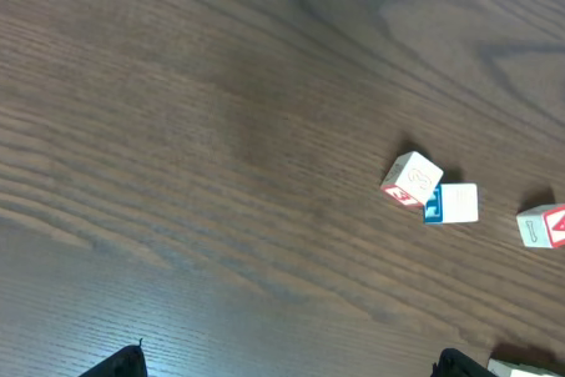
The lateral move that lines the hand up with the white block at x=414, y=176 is 9.4cm to the right.
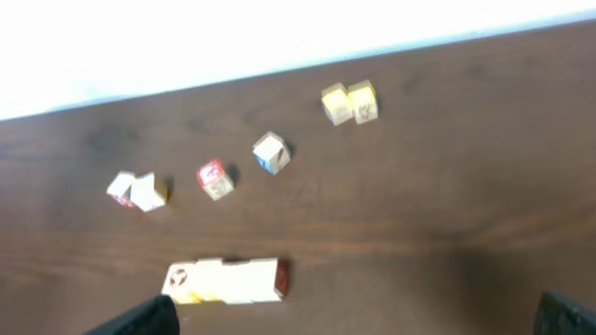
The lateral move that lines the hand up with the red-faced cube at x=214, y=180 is 16.4cm to the left.
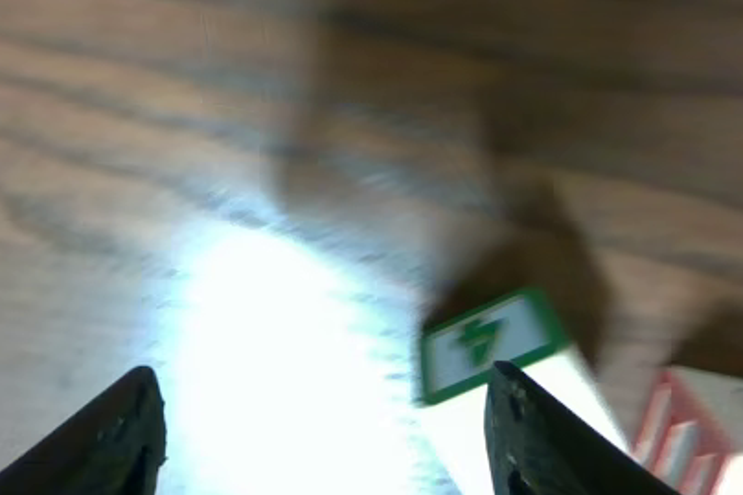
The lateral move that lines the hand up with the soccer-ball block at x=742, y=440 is 7.8cm to the right.
